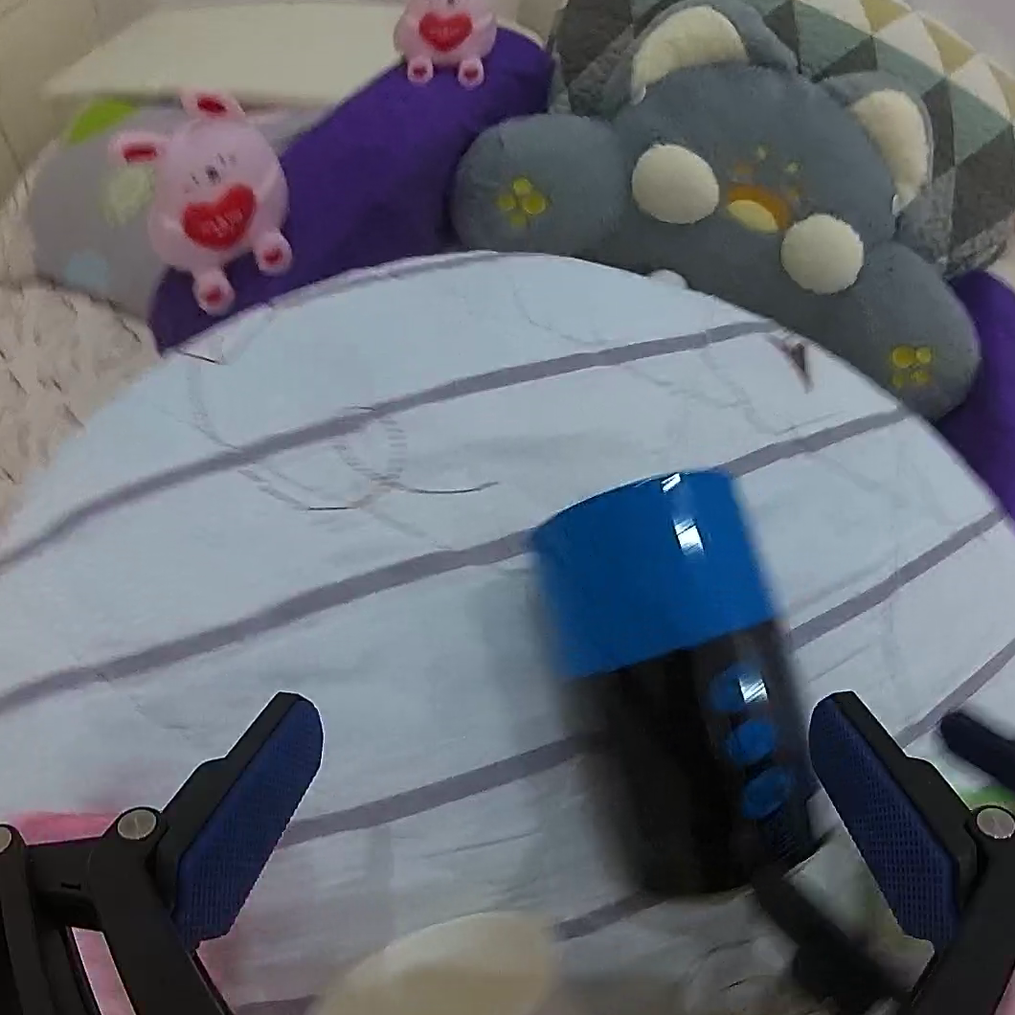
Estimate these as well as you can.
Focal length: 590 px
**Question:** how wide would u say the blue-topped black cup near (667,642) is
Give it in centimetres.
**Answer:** roughly 5.2 centimetres

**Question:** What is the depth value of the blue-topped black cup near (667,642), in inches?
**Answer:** roughly 5.3 inches

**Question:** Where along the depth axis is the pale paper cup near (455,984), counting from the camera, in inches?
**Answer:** roughly 5.3 inches

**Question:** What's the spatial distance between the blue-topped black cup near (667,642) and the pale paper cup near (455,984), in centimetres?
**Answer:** roughly 12.2 centimetres

